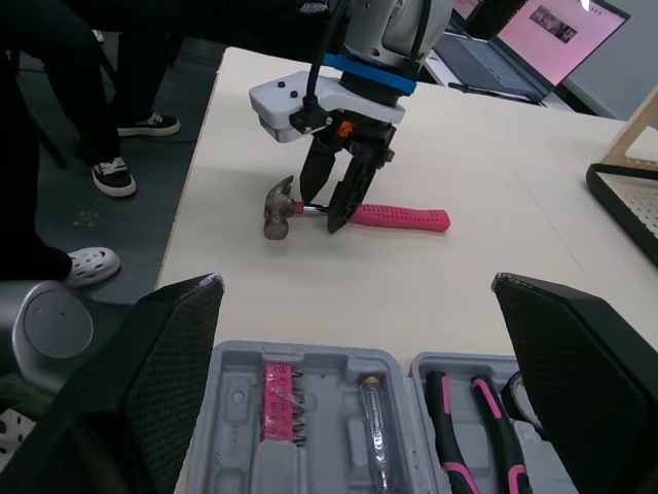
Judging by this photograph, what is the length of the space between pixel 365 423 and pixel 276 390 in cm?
5.5

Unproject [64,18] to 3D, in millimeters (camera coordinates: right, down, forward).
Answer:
(-628, -547, 940)

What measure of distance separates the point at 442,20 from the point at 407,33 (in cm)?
2.4

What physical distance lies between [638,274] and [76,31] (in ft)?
4.00

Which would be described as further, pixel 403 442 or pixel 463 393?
pixel 463 393

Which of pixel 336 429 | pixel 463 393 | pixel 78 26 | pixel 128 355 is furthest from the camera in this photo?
pixel 78 26

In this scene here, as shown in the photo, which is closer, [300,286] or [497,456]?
[497,456]

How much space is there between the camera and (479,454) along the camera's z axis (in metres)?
0.24

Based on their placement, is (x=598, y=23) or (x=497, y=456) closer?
(x=497, y=456)

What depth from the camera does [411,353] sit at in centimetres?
28.7

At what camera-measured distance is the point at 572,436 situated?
0.07 m

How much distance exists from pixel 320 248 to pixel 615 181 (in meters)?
0.43

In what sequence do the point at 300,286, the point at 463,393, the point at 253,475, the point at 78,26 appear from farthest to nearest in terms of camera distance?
1. the point at 78,26
2. the point at 300,286
3. the point at 463,393
4. the point at 253,475

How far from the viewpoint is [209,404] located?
21.1 centimetres

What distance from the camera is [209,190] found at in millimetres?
362

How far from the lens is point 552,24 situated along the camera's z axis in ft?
3.71

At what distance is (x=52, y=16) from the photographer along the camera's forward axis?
91.8 centimetres

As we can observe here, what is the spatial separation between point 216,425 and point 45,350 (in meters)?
0.17

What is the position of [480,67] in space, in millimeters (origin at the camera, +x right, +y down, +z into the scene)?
(433, -524, 1146)

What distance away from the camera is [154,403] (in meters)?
0.06

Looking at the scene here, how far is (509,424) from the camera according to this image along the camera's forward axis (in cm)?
24.2

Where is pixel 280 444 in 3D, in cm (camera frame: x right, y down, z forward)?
(-2.6, 10.0, 20.6)

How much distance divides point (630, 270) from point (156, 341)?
0.50 metres
